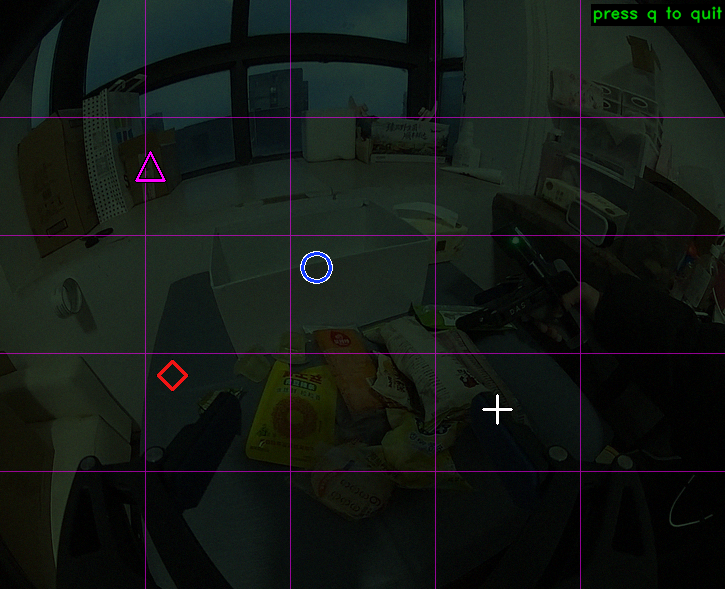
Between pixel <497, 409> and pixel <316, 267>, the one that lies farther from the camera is pixel <316, 267>.
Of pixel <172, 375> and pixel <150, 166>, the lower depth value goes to pixel <172, 375>.
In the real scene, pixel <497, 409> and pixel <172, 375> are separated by 38.1 centimetres, point to point.
